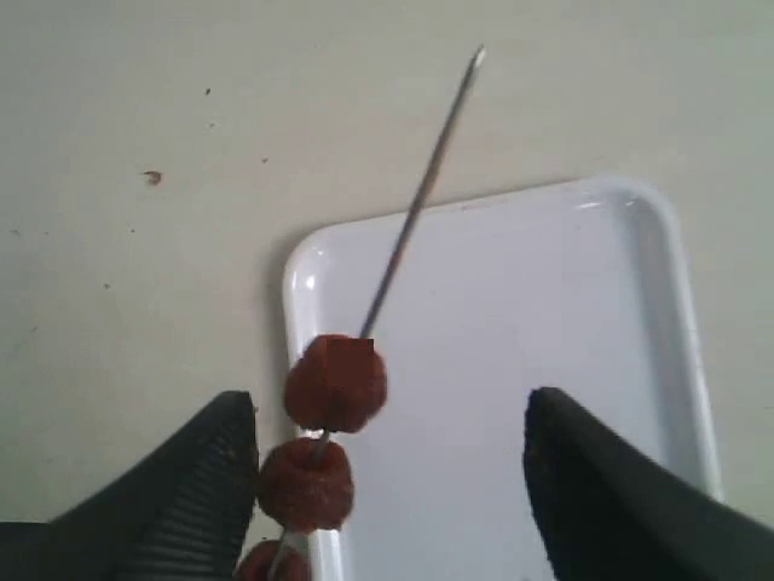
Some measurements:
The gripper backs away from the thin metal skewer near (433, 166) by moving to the left.
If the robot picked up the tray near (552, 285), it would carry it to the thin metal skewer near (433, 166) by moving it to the left in the frame.
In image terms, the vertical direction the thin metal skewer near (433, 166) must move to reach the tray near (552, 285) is down.
